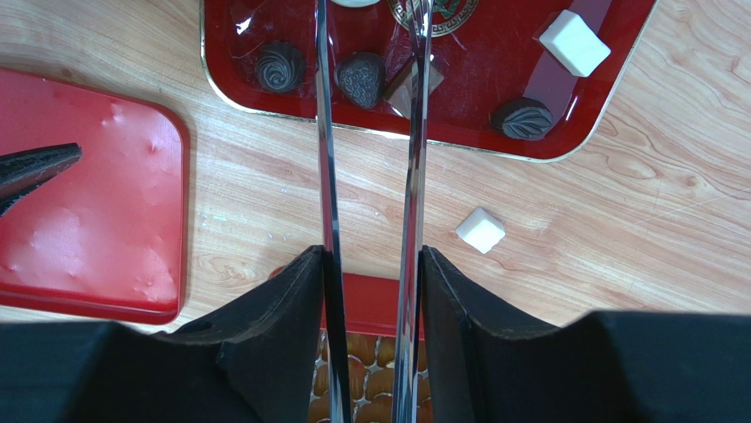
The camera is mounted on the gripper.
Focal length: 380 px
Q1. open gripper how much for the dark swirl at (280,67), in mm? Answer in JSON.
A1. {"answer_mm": 28}

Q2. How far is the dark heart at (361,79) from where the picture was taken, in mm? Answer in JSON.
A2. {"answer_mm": 217}

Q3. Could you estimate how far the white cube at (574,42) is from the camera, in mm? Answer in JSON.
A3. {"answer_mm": 214}

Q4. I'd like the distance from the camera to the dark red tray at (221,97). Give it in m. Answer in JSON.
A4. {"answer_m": 0.216}

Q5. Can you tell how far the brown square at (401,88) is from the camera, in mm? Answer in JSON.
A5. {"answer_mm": 222}

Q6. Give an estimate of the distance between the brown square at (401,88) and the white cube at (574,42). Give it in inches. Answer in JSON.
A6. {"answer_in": 4.0}

